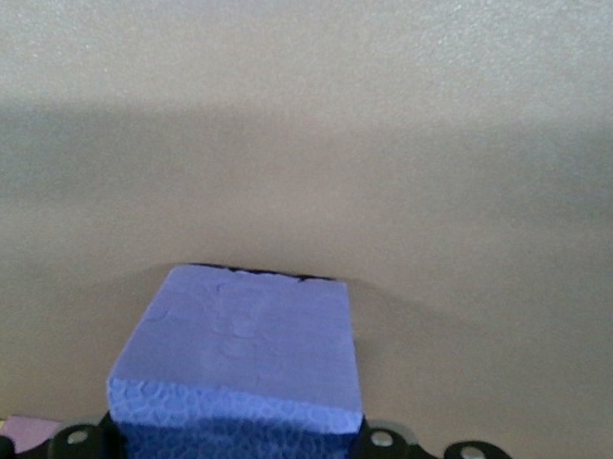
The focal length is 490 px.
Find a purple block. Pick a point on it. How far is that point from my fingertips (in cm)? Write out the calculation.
Where the fingertips would meet: pixel (242, 408), depth ≈ 16.4 cm
Purple block: pixel (234, 398), depth ≈ 11.4 cm
Forward = object depth - fingertip depth = 11.4 - 16.4 = -5.0 cm
Right of the fingertips ≈ 0.1 cm
Down from the fingertips ≈ -2.2 cm
Distance = √(forward² + right² + down²) = √((-5.0)² + 0.1² + (-2.2)²) = 5.5 cm
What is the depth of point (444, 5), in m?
0.142
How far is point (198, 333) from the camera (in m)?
0.132
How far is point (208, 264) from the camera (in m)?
0.169
